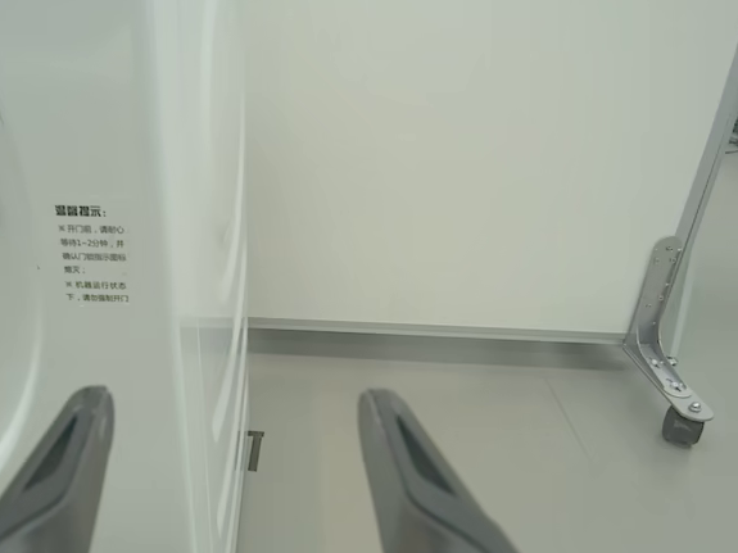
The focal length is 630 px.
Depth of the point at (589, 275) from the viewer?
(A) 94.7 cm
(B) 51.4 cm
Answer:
(A) 94.7 cm
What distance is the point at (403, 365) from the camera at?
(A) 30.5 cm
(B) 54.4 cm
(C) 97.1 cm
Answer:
(C) 97.1 cm
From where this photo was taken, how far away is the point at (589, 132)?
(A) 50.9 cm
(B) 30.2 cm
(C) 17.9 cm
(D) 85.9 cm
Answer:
(D) 85.9 cm
